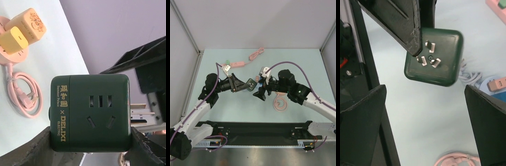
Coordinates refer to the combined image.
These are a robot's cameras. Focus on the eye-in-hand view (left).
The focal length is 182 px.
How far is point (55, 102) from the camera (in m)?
0.126
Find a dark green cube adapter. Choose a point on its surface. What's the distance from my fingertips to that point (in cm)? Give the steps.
Where the fingertips would meet: at (90, 128), depth ≈ 14.9 cm
Dark green cube adapter: at (90, 112), depth ≈ 12.3 cm
Forward = object depth - fingertip depth = 12.3 - 14.9 = -2.6 cm
Right of the fingertips ≈ 0.0 cm
Down from the fingertips ≈ -1.5 cm
Straight-line distance = sqrt(forward^2 + right^2 + down^2) = sqrt((-2.6)^2 + 0.0^2 + (-1.5)^2) = 3.0 cm
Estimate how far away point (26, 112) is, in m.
0.417
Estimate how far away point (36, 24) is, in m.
0.393
